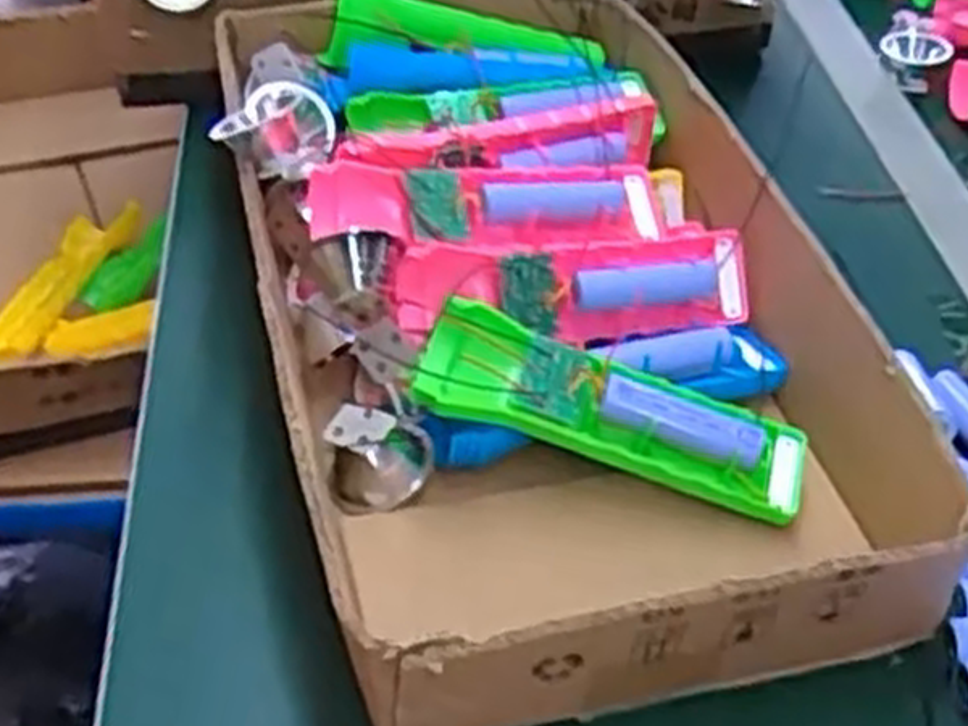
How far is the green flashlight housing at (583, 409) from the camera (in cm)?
50.4
